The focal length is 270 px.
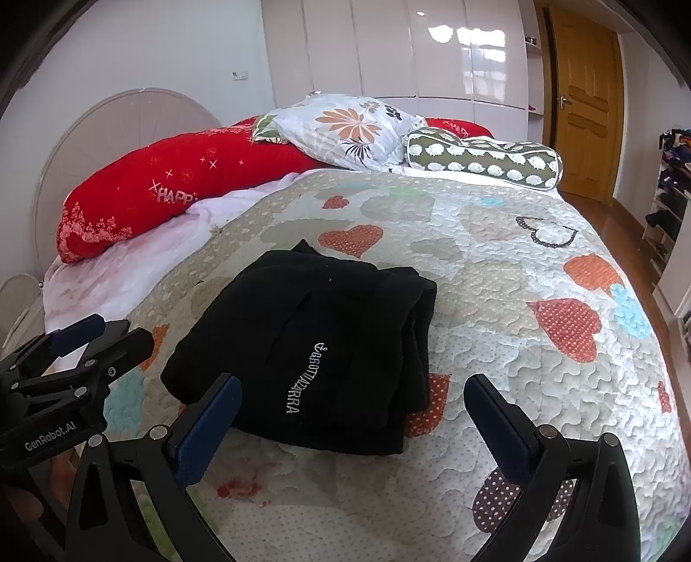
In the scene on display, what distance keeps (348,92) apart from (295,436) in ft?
7.63

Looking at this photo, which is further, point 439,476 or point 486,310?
point 486,310

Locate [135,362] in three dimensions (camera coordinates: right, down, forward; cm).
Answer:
(-12.3, 3.6, 11.1)

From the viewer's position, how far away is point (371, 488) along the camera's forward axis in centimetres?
14.0

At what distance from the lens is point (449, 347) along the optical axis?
21.7cm

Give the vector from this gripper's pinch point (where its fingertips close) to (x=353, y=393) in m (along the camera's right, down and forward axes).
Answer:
(-0.001, 0.020, 0.024)

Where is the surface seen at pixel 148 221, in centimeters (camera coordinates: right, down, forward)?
(-58.9, -22.4, 58.0)

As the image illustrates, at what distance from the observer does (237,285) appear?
0.23m

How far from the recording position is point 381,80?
1533 mm

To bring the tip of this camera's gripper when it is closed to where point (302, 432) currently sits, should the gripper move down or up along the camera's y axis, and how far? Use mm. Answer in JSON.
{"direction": "down", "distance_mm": 51}

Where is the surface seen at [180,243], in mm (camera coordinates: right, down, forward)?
(-360, -116, 468)

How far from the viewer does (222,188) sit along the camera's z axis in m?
0.63

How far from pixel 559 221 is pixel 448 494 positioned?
47.7 centimetres

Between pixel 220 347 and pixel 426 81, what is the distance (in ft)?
7.09

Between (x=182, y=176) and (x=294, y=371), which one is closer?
(x=294, y=371)

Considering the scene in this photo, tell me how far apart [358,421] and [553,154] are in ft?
2.26

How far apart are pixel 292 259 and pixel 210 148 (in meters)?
0.59

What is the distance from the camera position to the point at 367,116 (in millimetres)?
656

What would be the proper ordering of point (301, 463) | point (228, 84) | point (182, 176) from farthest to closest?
point (228, 84) → point (182, 176) → point (301, 463)

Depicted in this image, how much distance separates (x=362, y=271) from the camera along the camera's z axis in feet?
0.74

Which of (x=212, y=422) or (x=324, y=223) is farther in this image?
(x=324, y=223)

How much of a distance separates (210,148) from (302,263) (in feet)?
1.99

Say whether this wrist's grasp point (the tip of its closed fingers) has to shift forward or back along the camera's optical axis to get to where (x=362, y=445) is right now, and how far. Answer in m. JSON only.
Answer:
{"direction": "forward", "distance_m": 0.024}

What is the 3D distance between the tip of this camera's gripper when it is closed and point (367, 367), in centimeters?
3.8

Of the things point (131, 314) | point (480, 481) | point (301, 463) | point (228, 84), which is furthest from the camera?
point (228, 84)

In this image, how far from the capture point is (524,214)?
384mm

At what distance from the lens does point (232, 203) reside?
55.2 cm
